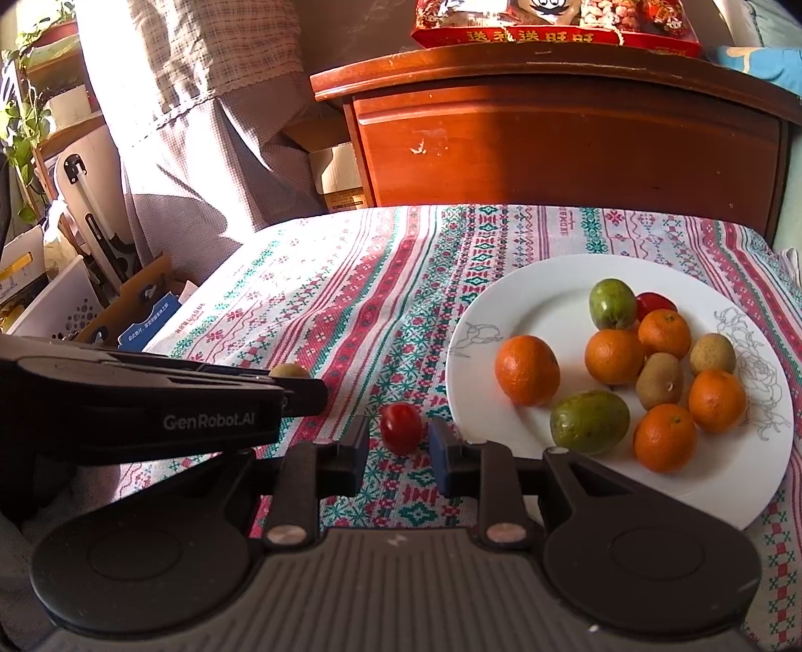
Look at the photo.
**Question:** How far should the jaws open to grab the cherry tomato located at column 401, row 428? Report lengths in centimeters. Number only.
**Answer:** 2.1

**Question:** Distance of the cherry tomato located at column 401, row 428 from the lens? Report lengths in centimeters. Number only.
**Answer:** 16.8

